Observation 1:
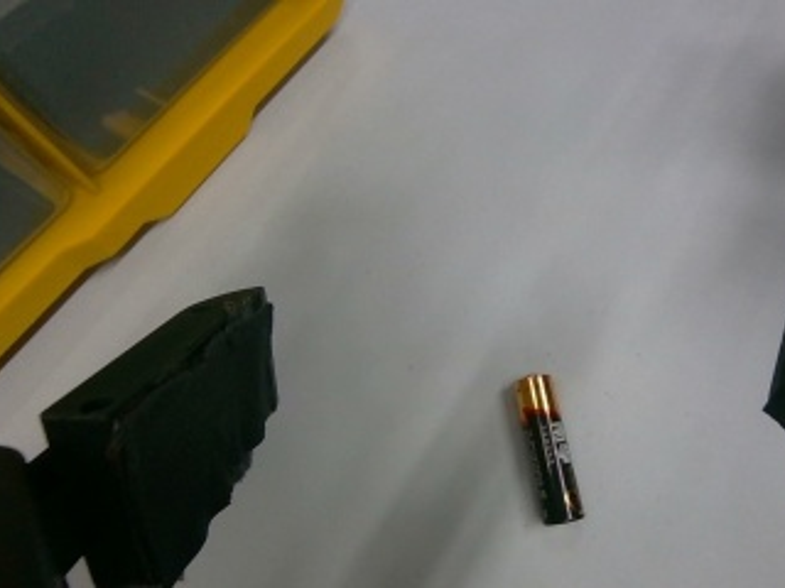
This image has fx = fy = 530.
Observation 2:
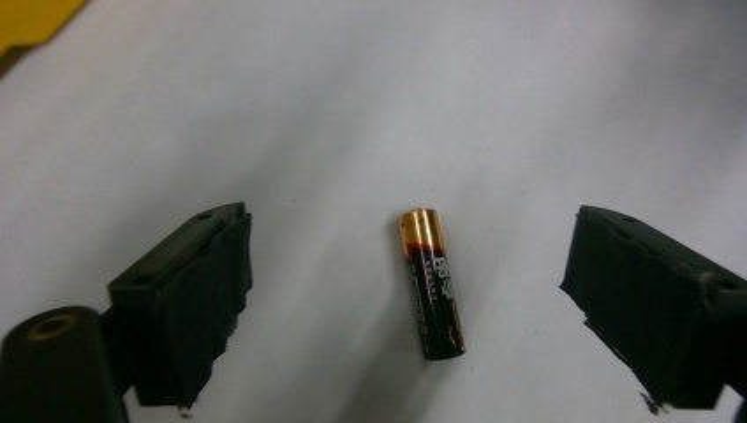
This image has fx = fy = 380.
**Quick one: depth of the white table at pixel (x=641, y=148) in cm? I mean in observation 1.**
24 cm.

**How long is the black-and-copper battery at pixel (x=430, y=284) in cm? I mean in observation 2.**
5 cm.

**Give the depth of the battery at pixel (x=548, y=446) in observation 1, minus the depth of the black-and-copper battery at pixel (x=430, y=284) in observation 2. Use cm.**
5 cm.

